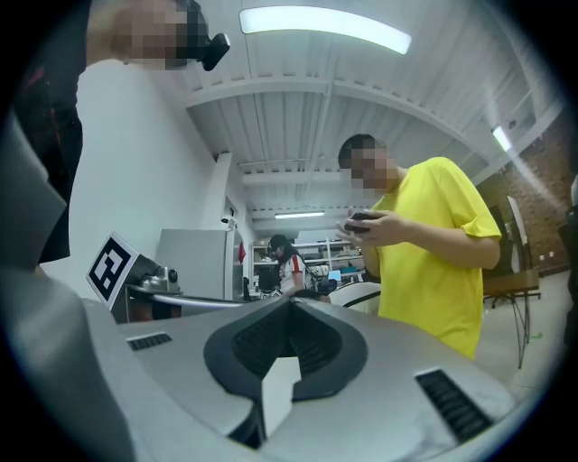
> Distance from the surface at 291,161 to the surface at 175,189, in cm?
168cm
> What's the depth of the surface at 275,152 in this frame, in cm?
192cm
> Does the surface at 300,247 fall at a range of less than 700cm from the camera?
Yes
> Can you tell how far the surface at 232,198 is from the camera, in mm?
1837mm
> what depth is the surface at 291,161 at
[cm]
207cm
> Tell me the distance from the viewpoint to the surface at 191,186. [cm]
124cm
